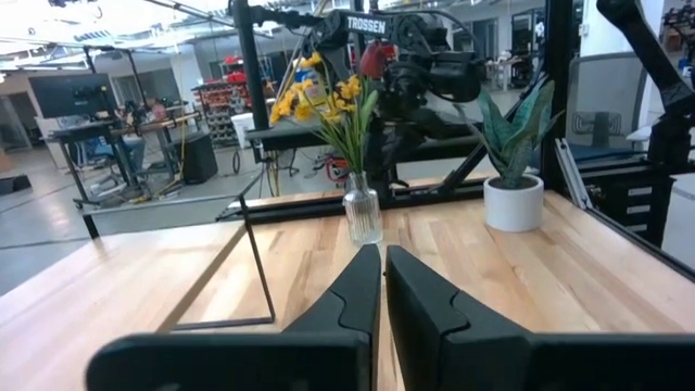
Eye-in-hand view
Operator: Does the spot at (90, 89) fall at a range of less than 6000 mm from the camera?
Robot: yes
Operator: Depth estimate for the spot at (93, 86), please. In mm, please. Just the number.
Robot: 3499
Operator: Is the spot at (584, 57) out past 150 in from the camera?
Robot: no
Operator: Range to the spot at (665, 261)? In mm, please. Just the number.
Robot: 458
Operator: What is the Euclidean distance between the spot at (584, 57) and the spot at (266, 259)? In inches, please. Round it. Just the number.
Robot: 95
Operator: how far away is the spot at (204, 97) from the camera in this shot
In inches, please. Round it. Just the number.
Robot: 158
